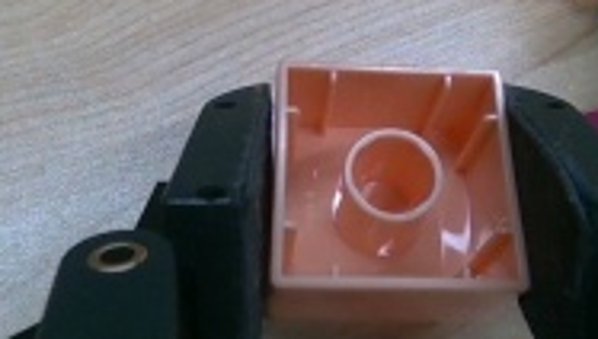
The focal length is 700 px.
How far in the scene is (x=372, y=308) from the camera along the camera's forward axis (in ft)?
0.290

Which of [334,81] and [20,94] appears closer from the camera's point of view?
[334,81]

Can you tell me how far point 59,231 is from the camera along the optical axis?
0.355 feet

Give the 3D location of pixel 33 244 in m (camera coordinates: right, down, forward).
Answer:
(-0.040, 0.011, 0.107)

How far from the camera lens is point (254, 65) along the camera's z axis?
0.123 metres

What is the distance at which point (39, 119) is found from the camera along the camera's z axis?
0.115 meters

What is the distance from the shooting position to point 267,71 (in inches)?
4.83

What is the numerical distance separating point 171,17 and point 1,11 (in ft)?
0.097

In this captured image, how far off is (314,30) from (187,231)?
64mm

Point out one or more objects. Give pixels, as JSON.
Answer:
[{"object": "orange brick", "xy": [398, 196]}]

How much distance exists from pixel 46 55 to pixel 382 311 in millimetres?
71

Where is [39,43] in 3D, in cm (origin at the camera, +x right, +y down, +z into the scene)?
(-4.5, -2.2, 12.0)

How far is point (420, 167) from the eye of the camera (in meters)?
0.091

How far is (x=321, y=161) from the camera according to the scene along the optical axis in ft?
0.319

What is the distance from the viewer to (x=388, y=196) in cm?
9.7
